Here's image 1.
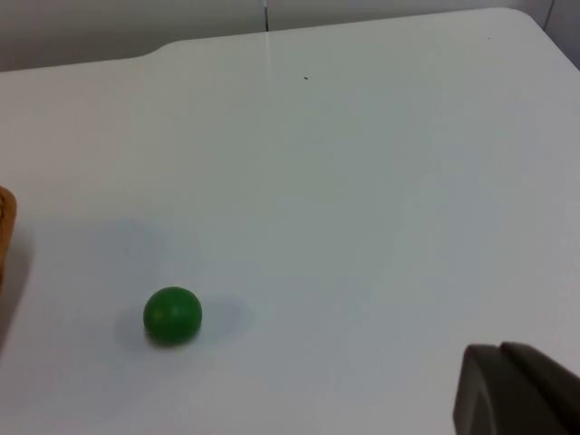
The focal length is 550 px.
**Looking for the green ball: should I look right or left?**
left

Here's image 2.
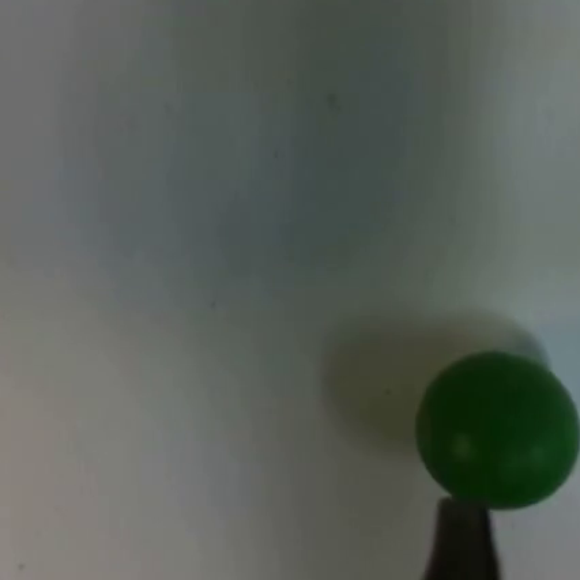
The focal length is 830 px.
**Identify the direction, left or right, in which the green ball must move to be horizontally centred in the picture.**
left

